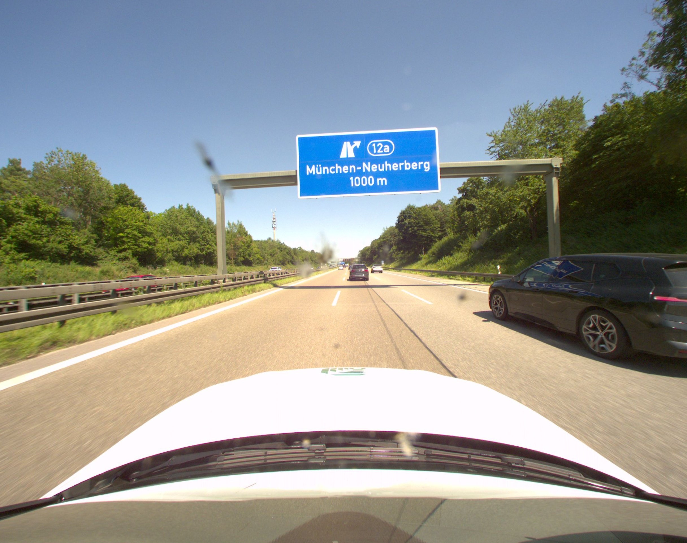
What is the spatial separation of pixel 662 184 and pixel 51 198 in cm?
5766

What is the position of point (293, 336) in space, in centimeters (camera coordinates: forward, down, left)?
(597, 138, 108)

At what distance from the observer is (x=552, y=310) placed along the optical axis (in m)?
5.49

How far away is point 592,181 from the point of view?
73.0 ft

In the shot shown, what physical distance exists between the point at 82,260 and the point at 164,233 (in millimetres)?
19985

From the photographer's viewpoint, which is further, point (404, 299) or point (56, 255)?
point (56, 255)

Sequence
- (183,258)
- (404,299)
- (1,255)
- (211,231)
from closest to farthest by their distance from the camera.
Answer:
(404,299) → (1,255) → (183,258) → (211,231)

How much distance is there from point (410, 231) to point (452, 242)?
1876 centimetres

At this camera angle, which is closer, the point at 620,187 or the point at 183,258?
the point at 620,187

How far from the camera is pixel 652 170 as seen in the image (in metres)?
17.2

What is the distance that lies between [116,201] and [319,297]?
45.7 meters

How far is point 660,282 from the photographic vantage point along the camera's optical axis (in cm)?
377

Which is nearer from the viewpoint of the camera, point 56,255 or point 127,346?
point 127,346

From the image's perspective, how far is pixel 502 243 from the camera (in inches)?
1236

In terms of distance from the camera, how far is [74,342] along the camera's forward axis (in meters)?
5.44

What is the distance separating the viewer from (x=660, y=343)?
3.71 metres

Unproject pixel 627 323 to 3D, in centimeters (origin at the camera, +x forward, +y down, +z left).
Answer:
(404, 73, -408)

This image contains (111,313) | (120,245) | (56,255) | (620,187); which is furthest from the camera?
(120,245)

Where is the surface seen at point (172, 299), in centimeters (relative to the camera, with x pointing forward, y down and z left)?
(920, 91, 578)

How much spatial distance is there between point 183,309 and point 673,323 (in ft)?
35.6

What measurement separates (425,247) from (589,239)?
55005 mm

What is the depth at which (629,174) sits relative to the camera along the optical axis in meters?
17.9

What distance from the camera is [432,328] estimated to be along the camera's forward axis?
6.50 meters
